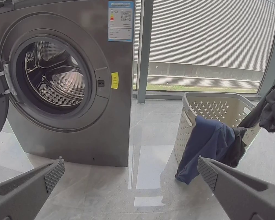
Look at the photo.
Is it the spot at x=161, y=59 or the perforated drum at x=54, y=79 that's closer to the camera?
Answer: the perforated drum at x=54, y=79
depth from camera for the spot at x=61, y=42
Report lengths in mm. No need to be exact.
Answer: approximately 360 millimeters
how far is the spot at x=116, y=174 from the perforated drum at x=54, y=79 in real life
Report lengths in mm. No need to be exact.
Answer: approximately 621 millimeters
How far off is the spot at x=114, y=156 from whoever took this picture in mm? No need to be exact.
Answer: approximately 655 millimeters
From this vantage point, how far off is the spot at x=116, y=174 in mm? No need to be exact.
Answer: approximately 689 millimeters
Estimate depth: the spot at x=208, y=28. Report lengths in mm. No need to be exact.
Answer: approximately 1039 millimeters
